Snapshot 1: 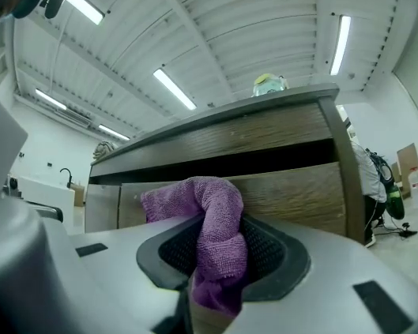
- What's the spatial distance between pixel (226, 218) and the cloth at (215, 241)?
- 0.019 m
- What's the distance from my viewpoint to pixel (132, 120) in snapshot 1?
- The depth is 3.453 m.
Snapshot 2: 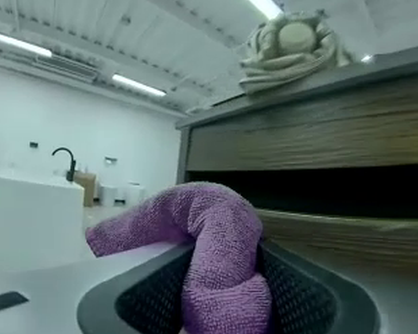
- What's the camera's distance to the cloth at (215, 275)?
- It's about 0.086 m away.
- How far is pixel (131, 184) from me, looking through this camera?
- 4.987 m or so.
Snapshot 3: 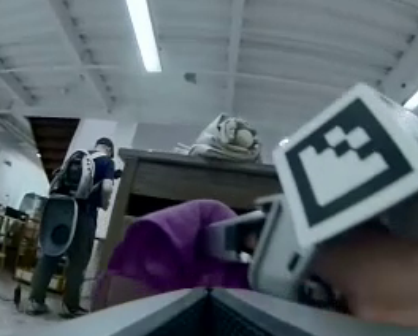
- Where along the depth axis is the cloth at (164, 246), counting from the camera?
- Estimated at 0.196 m.
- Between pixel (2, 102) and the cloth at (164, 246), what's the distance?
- Best guess: 5.327 m.
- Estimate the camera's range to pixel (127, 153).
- Roughly 0.334 m from the viewpoint.
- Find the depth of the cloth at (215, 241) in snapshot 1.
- 0.083 m from the camera.
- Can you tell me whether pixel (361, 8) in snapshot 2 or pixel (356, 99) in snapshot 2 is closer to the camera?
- Pixel (356, 99) in snapshot 2 is closer.
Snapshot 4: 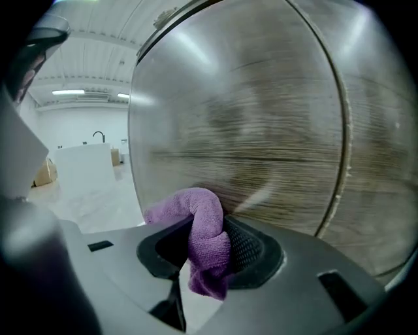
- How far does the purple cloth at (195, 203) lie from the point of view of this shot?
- Its depth is about 0.100 m.
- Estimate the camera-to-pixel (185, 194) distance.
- Somewhere near 0.105 m.
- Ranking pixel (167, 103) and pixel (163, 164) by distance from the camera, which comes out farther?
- Pixel (163, 164) is the more distant one.
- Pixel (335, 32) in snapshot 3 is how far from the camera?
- The depth is 2.136 m.
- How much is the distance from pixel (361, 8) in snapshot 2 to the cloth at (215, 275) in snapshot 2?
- Just about 2.916 m.
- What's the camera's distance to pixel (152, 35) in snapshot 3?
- About 2.115 m.
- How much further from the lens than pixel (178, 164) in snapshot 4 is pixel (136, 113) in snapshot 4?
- Depth difference is 0.050 m.
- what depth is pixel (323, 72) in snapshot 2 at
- It's about 0.117 m away.
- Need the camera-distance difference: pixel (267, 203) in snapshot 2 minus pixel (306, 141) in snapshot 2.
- It's 0.031 m farther away.
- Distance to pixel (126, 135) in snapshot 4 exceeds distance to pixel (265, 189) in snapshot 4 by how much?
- That's about 3.486 m.
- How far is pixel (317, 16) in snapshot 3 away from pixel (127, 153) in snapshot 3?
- Roughly 2.527 m.
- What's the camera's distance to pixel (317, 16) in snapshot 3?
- 2.025 m or so.
